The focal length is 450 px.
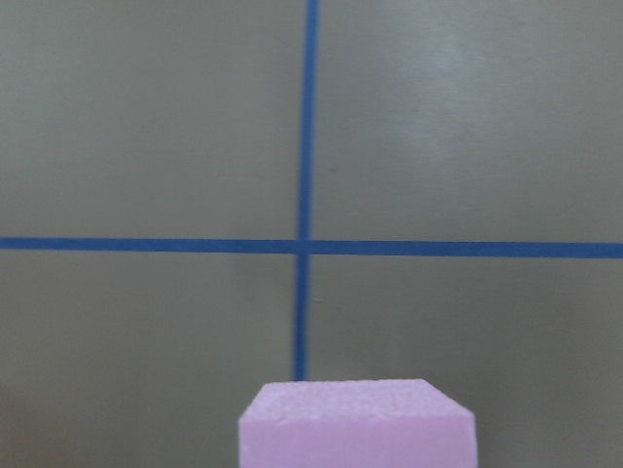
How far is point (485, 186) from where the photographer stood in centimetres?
30.4

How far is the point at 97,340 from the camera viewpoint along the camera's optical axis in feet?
1.115

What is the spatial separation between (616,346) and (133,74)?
406 millimetres

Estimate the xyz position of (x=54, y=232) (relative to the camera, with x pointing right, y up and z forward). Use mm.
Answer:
(-209, 0, 365)

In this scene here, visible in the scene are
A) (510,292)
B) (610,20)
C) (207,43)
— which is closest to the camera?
(510,292)

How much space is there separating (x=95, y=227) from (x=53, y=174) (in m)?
0.066

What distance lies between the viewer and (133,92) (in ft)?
1.231

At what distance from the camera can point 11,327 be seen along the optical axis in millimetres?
357

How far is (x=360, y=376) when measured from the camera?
0.296 meters

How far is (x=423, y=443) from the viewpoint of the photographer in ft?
0.382

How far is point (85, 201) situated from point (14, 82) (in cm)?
14.4

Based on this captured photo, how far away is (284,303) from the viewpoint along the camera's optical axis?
1.038 ft

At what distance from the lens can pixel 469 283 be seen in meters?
0.294

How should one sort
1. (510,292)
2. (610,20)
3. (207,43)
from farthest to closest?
1. (207,43)
2. (610,20)
3. (510,292)

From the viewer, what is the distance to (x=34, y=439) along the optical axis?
0.335m

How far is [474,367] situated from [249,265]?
0.166 metres

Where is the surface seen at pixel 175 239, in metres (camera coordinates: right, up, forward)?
(-0.104, -0.005, 0.343)

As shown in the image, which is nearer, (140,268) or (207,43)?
(140,268)

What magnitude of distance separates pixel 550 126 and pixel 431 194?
9.1 centimetres

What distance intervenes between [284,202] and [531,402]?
207 millimetres

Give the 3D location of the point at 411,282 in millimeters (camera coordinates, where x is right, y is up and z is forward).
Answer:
(67, -33, 301)

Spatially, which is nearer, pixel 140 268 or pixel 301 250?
pixel 301 250

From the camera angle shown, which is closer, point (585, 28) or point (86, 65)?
point (585, 28)
